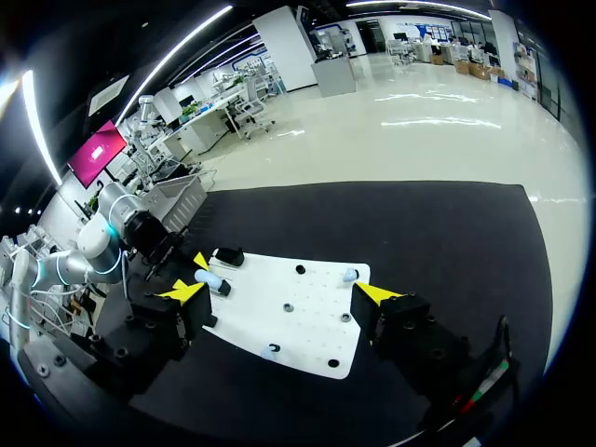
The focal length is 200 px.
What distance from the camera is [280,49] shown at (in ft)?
11.760

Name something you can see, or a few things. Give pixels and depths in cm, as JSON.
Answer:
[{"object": "board", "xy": [307, 326], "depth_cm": 22.8}]

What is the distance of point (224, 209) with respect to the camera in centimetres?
48.5

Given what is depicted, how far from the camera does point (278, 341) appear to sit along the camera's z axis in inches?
8.88

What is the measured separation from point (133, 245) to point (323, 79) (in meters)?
4.037

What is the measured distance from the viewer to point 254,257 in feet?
1.107

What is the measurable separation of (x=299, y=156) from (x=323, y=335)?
202.3 cm

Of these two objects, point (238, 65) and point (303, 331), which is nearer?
point (303, 331)

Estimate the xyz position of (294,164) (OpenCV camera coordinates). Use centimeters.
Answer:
(8.4, -54.9, 199.6)

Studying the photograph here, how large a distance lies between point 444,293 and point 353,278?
0.132m

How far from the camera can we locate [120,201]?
0.914ft

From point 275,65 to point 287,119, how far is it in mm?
2429

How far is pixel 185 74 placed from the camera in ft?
14.165

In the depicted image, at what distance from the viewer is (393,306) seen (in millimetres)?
67

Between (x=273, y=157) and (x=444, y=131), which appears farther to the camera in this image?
(x=273, y=157)

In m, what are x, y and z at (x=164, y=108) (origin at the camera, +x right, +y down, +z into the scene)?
(-3.514, -3.131, 4.223)

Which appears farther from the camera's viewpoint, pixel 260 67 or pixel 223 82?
pixel 260 67

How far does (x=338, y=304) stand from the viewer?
0.234 metres
